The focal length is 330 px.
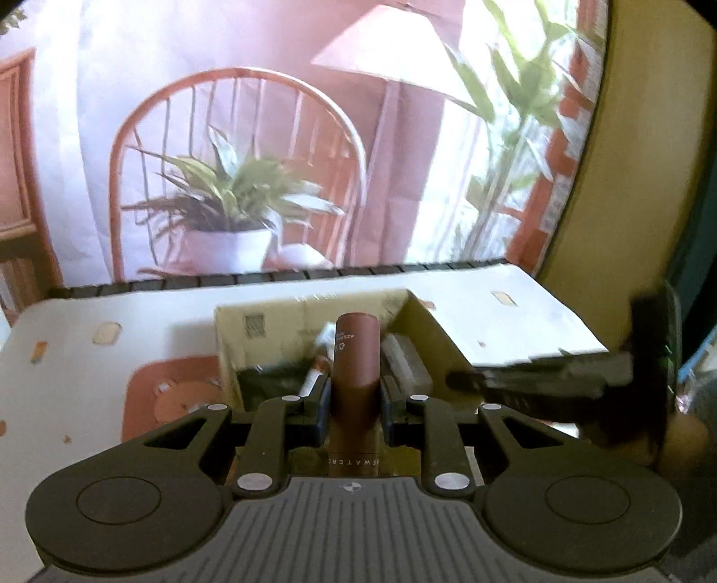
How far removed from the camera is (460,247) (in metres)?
0.680

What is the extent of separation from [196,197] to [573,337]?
0.680 meters

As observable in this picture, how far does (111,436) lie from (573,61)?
0.964 metres

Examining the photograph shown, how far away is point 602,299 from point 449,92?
56.9 cm

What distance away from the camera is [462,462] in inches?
2.59

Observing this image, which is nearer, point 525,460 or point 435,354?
point 525,460

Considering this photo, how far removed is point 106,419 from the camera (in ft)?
0.880

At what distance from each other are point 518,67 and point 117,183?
2.304 feet

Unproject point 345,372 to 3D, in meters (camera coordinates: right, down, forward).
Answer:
(-0.003, 0.031, 0.147)

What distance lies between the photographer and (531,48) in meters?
0.418

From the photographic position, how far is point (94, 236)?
16.44 inches

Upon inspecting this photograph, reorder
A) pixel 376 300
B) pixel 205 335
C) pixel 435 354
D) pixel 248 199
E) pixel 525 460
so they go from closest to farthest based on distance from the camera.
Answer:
pixel 525 460 → pixel 435 354 → pixel 376 300 → pixel 205 335 → pixel 248 199

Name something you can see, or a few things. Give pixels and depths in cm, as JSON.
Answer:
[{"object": "cardboard box", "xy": [286, 310], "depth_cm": 31.8}, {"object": "dark red tube", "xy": [357, 359], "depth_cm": 14.9}]

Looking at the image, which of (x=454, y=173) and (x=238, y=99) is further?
(x=454, y=173)

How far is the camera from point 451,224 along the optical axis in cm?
62.9

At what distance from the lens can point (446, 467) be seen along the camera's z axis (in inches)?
2.53

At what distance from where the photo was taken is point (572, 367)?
21.1 cm

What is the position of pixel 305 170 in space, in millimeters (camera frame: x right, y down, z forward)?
(-72, -202, 480)
